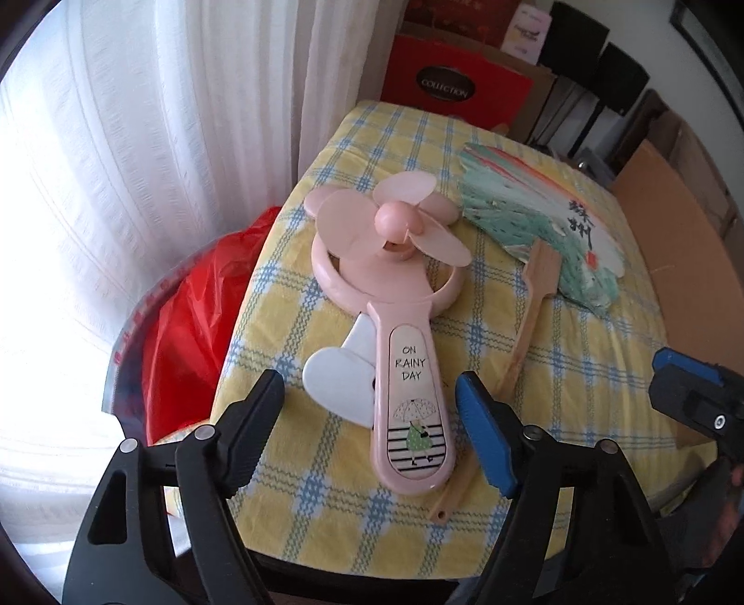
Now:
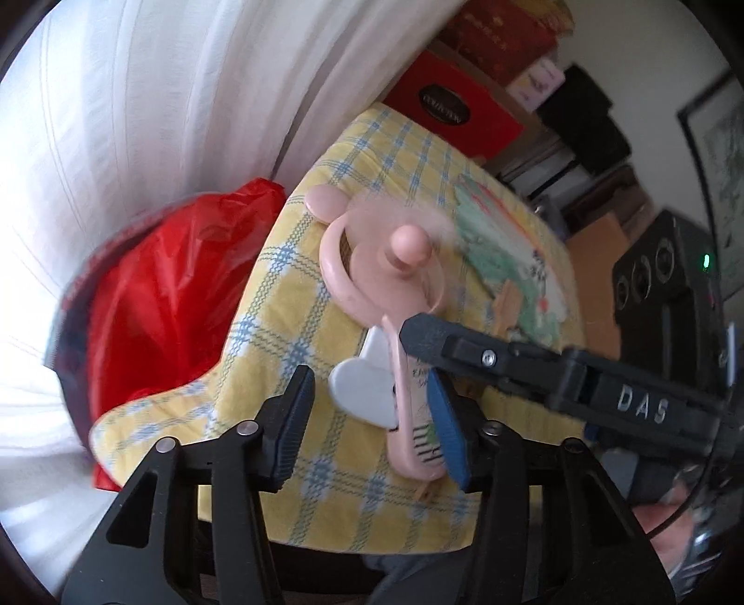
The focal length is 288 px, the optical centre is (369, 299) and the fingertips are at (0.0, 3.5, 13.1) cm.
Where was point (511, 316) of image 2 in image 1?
[548, 281]
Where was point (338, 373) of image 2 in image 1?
[307, 371]
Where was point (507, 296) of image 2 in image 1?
[538, 259]
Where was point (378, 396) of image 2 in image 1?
[356, 393]
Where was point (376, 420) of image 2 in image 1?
[360, 422]
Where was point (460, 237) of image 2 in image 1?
[467, 206]
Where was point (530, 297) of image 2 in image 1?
[571, 255]
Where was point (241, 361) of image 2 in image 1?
[229, 381]
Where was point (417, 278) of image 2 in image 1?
[418, 258]
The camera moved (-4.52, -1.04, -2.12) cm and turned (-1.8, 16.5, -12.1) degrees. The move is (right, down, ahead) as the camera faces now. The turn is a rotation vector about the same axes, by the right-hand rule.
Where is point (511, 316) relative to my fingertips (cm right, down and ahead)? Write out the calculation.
Same point in image 1: (548, 281)
Lens distortion: too large to triangulate
Estimated depth ≈ 20.6 cm
Right of the camera ≈ 11.1 cm
Down from the camera ≈ 1.3 cm
Offset = (right, down, depth) − fingertips = (11.1, 1.3, 20.6) − (0.0, 3.5, 13.1) = (11.1, -2.2, 7.5) cm
Would the fingertips close on that exact spot? no
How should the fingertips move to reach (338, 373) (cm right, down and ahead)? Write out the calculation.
Same point in image 1: (307, 371)
Lens distortion: small
Corrected for the turn = (307, 371) rotated by (1.8, -16.5, 12.1) degrees = (198, 344)
Shift in x = 198 − 338 = -140 px
Pixels from centre = 198 − 369 = -171 px
Depth = (focal length × move right − pixels from centre × move ahead) ÷ shift = (288 × (-4.52) − (-171) × (-2.12)) ÷ (-140) = (-1301.76 − 362.52) ÷ (-140) = -1664.28 ÷ (-140) = 11.9 cm
Right of the camera = (x − centre x) × depth ÷ focal length = (338 − 369) × 11.9 ÷ 288 = -1.3 cm
Down from the camera = (y − centre y) × depth ÷ focal length = (373 − 299) × 11.9 ÷ 288 = 3.1 cm
Offset = (right, down, depth) − fingertips = (-1.3, 3.1, 11.9) − (0.0, 3.5, 13.1) = (-1.3, -0.4, -1.2) cm
Would the fingertips close on that exact spot? yes
